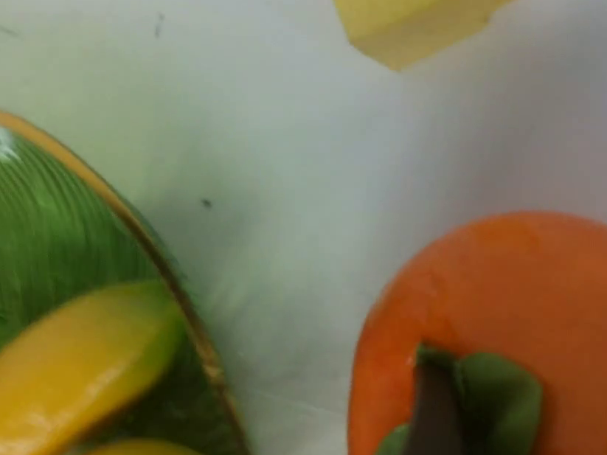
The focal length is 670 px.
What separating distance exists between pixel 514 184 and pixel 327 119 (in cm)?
4.9

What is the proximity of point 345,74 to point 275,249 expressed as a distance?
0.05m

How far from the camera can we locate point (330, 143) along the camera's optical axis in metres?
0.17

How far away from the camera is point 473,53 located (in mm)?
153

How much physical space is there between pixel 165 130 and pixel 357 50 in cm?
6.3

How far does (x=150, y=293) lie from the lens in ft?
0.59

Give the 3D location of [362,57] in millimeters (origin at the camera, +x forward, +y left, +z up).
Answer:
(163, -14, 41)

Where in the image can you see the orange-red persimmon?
(567, 330)

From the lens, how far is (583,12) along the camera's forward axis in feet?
0.47

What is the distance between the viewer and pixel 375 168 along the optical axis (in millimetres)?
165

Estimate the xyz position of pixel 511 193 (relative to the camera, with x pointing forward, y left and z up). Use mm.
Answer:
(152, -48, 8)

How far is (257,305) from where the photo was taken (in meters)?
0.18

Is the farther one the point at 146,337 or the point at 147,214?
the point at 147,214

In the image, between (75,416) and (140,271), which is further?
(140,271)

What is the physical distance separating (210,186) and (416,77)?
6.3cm

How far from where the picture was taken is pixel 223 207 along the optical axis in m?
0.18

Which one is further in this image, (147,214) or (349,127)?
(147,214)

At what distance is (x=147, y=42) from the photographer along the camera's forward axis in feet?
0.61
